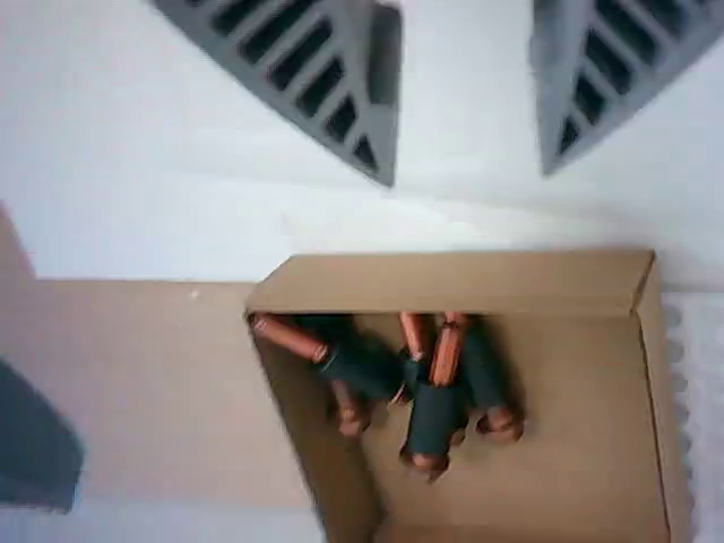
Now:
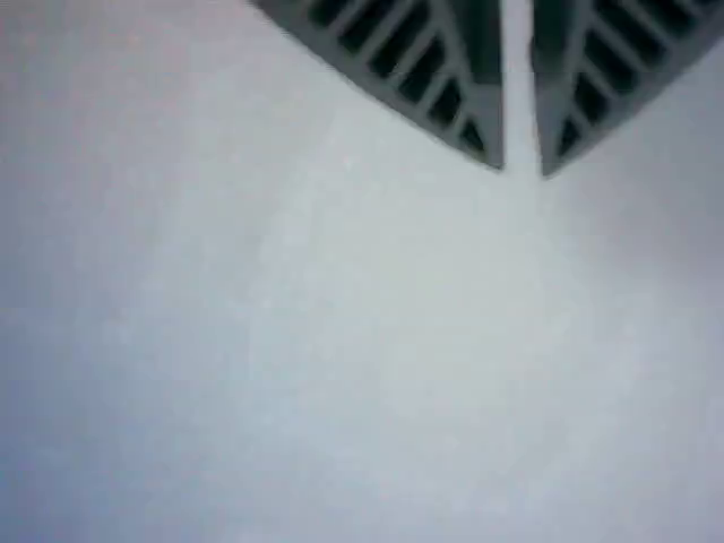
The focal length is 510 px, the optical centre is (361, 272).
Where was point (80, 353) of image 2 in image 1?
out of view
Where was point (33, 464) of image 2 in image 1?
out of view
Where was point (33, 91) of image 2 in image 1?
out of view
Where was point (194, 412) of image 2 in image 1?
out of view
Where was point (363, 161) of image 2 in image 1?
[159, 514]
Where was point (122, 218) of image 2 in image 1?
out of view
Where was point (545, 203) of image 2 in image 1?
[271, 511]
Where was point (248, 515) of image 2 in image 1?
out of view
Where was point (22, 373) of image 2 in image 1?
out of view
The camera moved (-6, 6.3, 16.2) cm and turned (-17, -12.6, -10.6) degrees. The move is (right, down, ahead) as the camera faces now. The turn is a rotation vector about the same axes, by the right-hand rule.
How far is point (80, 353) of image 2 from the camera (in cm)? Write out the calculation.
In image 1: out of view, so can't triangulate
Depth ≈ 14.9 cm
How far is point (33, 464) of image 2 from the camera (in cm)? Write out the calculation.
In image 1: out of view, so can't triangulate
Depth ≈ 14.2 cm
